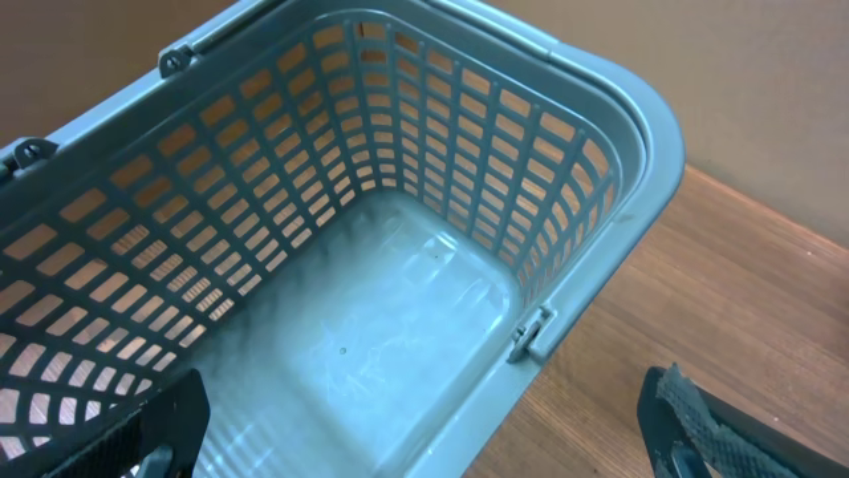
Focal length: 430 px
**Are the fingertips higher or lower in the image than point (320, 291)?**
The fingertips are lower in the image.

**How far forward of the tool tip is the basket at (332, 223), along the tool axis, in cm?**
Approximately 38 cm.

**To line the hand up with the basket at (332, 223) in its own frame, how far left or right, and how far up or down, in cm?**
It's 11 cm left and 13 cm down.

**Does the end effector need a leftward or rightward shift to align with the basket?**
Left, no doubt.

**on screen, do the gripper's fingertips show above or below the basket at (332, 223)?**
The gripper's fingertips appear below the basket at (332, 223) in the picture.

